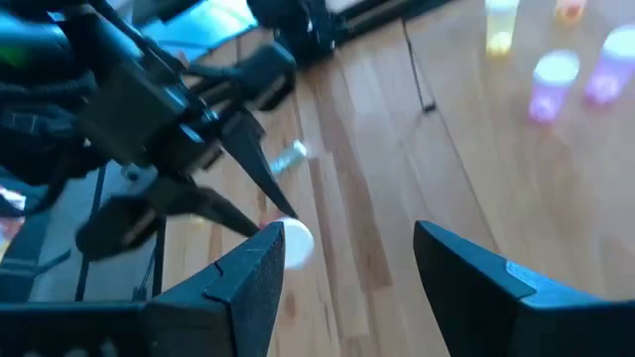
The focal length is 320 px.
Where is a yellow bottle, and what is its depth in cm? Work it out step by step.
Position in the image: (506, 14)
Edge pixels: (487, 28), (514, 28)
Apparent size = 514 - 487 = 27 px
Real size ≈ 2.4 cm
Distance from the camera = focal length * real size / apparent size = 320 * 2.4 / 27 = 28.4 cm
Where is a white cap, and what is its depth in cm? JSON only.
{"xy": [557, 69], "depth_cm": 23.2}
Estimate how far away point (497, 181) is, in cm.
27.7
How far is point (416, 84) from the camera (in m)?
0.521
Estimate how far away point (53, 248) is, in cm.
210.1
